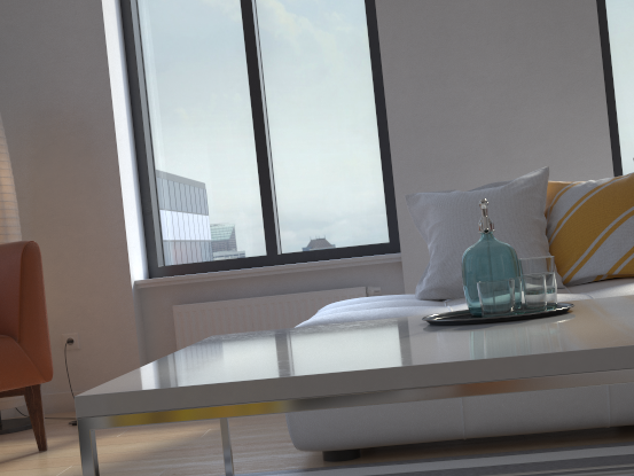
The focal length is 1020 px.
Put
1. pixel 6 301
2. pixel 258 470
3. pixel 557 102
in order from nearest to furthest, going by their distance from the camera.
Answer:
pixel 258 470 → pixel 6 301 → pixel 557 102

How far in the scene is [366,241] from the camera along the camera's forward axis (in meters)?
5.25

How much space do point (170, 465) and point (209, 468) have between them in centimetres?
18

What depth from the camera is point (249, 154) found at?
17.4 feet

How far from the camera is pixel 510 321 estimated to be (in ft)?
6.80

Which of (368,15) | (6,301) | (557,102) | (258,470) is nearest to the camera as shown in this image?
(258,470)

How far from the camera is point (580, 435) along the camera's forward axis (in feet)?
10.1

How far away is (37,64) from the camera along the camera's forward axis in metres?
4.93

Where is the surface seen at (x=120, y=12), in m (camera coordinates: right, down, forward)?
(-1.01, -1.16, 5.24)

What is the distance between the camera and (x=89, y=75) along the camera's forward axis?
491cm

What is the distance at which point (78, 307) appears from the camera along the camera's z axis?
4.90 m

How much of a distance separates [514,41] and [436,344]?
10.7 ft

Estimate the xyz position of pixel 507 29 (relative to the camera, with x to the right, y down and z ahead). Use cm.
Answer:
(88, -96, 473)

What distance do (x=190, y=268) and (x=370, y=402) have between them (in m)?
3.79

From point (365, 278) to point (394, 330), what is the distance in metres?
2.79

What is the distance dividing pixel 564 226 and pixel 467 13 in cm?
155

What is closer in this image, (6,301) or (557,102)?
(6,301)

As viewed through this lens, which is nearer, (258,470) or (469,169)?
(258,470)

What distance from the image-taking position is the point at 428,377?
1469mm

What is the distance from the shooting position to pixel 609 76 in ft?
16.7

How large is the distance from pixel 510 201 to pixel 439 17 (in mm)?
1463

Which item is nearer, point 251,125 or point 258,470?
point 258,470

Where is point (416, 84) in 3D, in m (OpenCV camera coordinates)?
(0.46, -0.71, 4.77)
